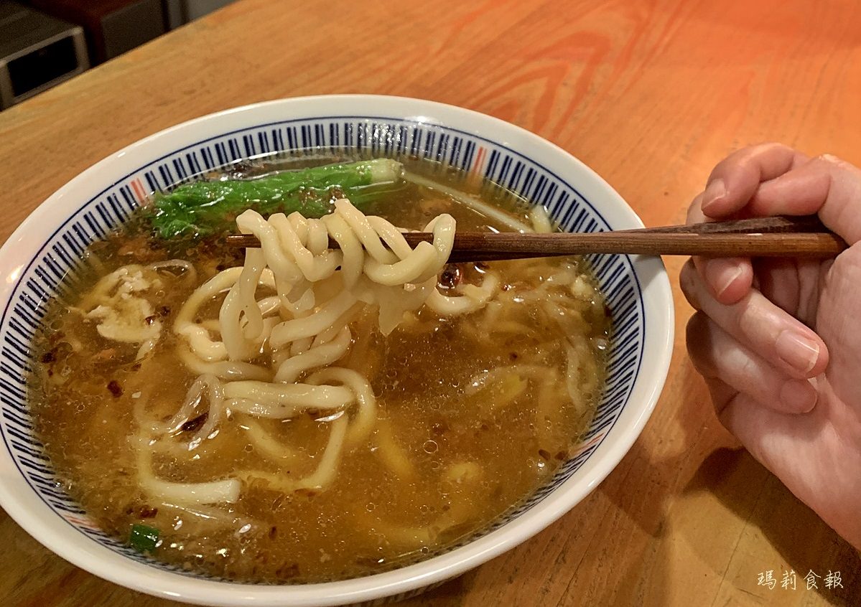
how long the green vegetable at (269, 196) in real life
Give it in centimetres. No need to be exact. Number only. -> 10
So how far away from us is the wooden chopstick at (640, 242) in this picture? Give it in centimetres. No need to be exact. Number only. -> 27
